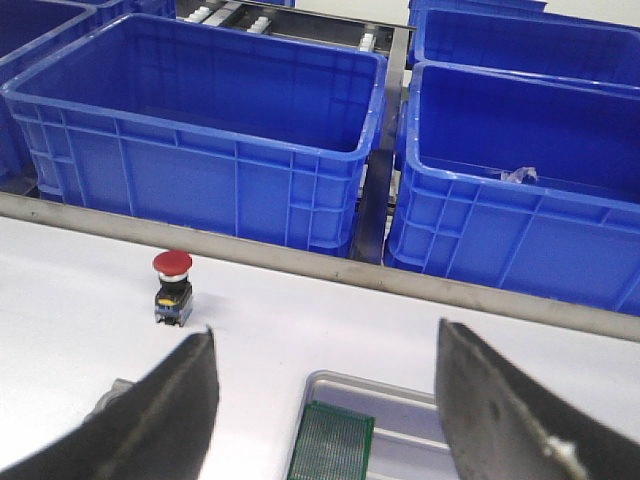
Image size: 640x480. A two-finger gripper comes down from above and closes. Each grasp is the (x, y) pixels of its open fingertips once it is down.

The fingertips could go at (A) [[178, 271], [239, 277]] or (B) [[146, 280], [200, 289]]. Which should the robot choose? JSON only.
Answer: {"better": "B", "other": "finger_hits_object"}

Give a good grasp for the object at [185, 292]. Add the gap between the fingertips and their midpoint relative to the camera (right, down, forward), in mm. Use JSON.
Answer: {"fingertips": [[143, 287], [202, 282]], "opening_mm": 59, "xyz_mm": [-148, 58, 511]}

